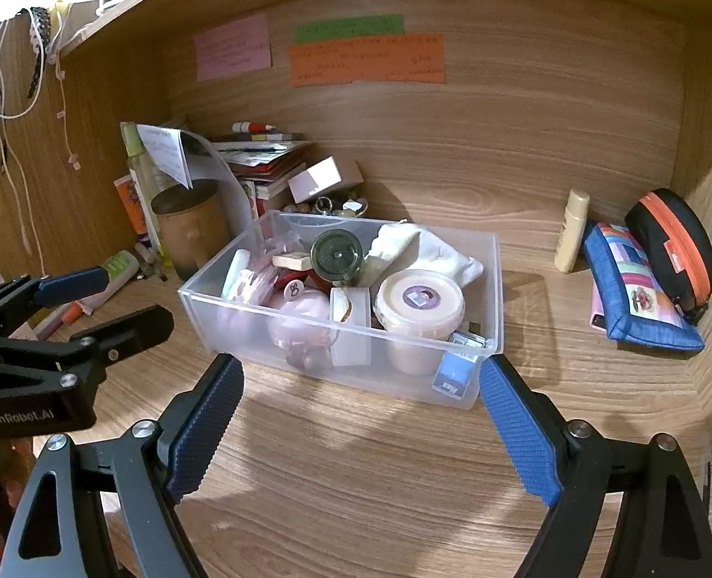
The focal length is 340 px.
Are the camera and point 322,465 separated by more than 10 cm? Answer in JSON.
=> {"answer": true}
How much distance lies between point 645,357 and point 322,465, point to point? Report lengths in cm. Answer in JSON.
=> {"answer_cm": 31.8}
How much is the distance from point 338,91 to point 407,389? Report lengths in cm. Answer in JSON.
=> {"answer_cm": 36.4}
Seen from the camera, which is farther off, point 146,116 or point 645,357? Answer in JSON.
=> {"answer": "point 146,116"}
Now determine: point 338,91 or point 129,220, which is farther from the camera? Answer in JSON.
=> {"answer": "point 129,220"}
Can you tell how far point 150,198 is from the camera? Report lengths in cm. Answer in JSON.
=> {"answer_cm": 38.2}
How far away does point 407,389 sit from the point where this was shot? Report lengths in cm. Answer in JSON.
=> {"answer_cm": 24.5}
